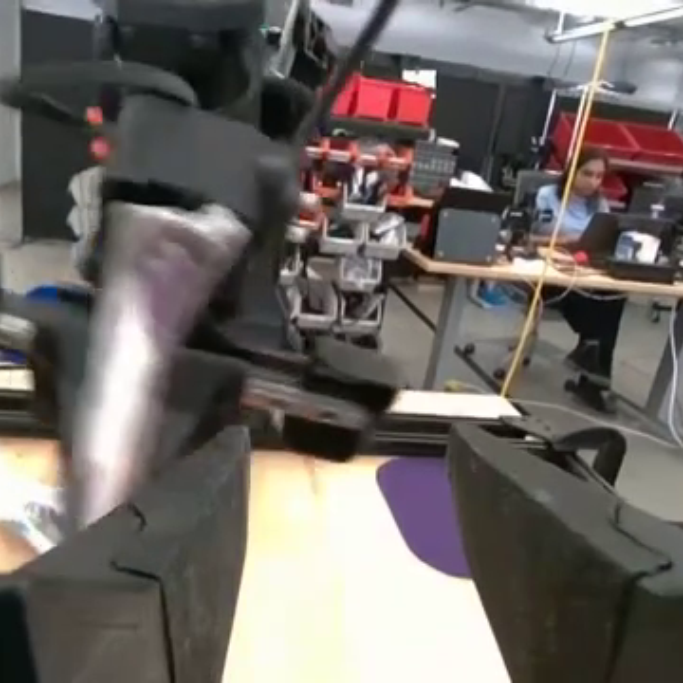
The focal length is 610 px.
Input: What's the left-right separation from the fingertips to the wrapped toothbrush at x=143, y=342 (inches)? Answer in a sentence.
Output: The side-to-side move that centers the gripper on the wrapped toothbrush at x=143, y=342 is 2.2 inches to the left.
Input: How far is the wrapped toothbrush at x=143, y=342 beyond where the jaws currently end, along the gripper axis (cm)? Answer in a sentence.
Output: Counting only the direction the gripper points, the wrapped toothbrush at x=143, y=342 is ahead of the jaw tips by 8.6 centimeters.
